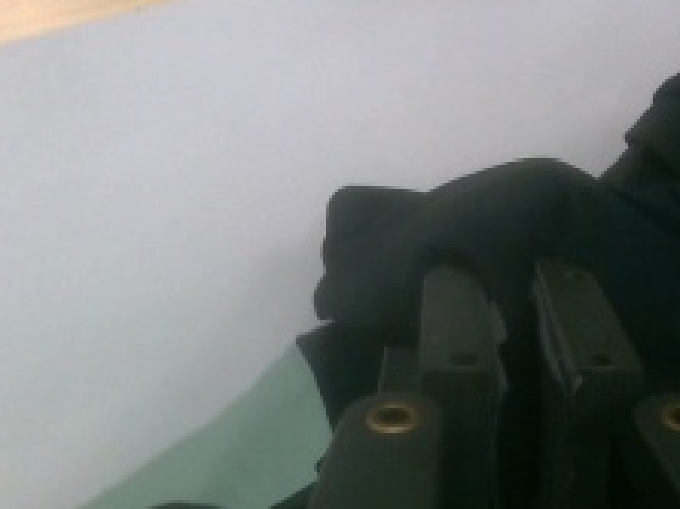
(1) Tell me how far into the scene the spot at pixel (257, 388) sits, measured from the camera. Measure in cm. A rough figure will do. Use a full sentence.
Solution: Looking through the camera, the spot at pixel (257, 388) is about 19 centimetres away.
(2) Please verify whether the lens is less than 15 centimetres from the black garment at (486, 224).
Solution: yes
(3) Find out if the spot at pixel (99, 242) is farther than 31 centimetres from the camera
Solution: no
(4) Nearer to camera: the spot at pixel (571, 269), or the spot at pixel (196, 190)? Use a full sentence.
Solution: Comparing the spot at pixel (571, 269) with the spot at pixel (196, 190), the nearer to the camera is the spot at pixel (571, 269).
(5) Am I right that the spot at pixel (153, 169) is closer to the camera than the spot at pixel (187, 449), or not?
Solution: no
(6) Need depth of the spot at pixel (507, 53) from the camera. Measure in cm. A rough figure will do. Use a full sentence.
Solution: The range from the camera to the spot at pixel (507, 53) is 32 centimetres.
